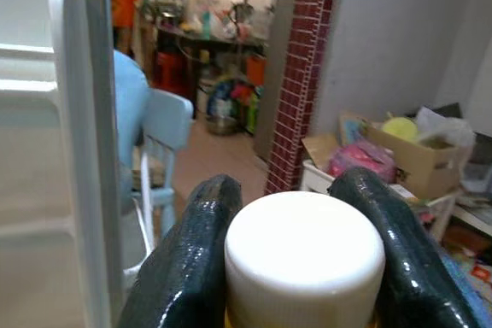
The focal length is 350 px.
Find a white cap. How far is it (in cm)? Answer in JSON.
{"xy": [304, 253], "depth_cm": 6.1}
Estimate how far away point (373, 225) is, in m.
0.071
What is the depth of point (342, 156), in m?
1.273
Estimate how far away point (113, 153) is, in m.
0.558
